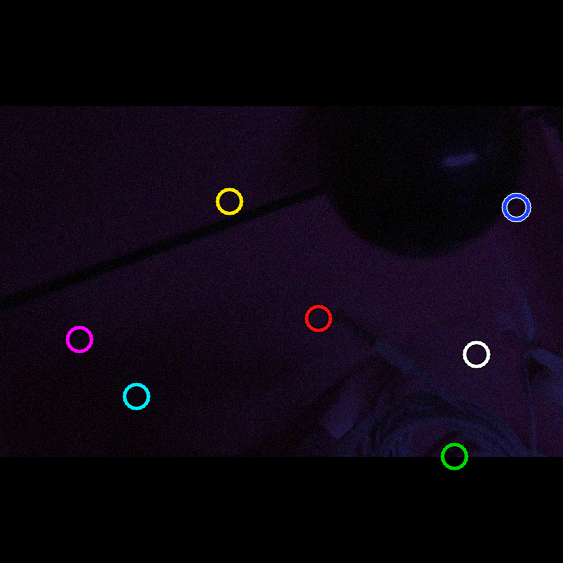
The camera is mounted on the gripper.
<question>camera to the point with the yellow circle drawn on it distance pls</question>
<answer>The camera is 7.7 cm from the point with the yellow circle drawn on it.</answer>
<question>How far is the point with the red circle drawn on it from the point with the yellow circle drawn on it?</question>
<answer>7.1 cm</answer>
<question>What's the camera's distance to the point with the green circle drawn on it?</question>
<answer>Roughly 14.5 cm.</answer>
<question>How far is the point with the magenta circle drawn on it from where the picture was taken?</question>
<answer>Roughly 12.4 cm from the viewpoint.</answer>
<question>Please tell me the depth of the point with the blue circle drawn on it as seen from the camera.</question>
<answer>Roughly 14.5 cm.</answer>
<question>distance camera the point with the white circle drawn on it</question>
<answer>15.1 cm, roughly.</answer>
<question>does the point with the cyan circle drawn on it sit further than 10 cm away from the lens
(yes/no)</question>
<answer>Yes.</answer>
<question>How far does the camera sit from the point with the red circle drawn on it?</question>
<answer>It's roughly 14.0 cm from the lens.</answer>
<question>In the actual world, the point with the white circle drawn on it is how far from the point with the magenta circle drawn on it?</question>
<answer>~12.9 cm</answer>
